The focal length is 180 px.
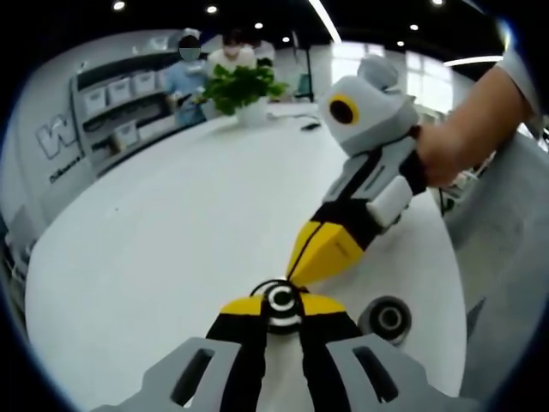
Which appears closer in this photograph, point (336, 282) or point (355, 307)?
point (355, 307)

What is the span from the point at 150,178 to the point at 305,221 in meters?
0.429

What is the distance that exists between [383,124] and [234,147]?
1.471 ft

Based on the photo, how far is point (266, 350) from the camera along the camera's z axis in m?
0.104

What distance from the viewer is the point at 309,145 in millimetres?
443

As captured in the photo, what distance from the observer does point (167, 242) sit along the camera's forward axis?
201 millimetres

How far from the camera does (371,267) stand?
0.503ft

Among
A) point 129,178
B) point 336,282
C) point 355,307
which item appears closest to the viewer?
point 355,307

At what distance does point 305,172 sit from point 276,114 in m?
0.777

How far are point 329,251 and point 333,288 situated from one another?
0.061 meters

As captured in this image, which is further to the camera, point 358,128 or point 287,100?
point 287,100

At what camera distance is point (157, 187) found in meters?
0.339

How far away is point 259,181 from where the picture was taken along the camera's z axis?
303 mm

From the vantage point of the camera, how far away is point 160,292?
14.4cm

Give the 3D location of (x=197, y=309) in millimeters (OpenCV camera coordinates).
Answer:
(-72, 86, 132)

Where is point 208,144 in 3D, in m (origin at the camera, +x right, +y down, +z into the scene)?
(-0.243, -0.227, 0.561)

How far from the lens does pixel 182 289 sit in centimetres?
14.8
